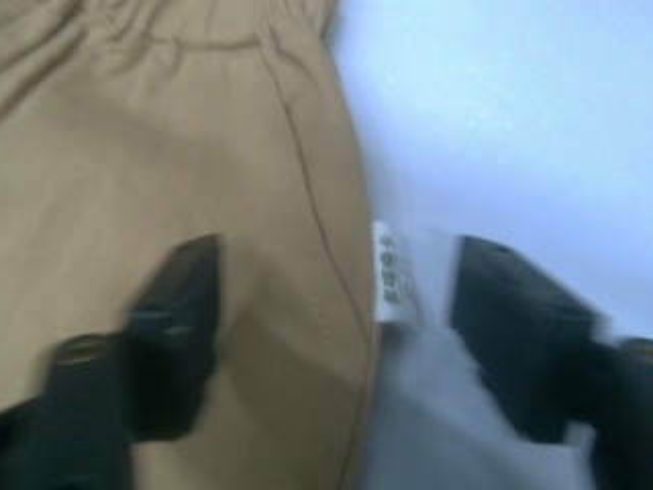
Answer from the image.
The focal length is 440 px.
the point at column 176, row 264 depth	8.1 cm.
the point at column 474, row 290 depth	8.7 cm.
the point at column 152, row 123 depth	13.2 cm.
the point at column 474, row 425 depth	11.2 cm.
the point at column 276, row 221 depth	10.1 cm.
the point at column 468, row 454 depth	10.9 cm.
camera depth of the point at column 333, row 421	8.8 cm.
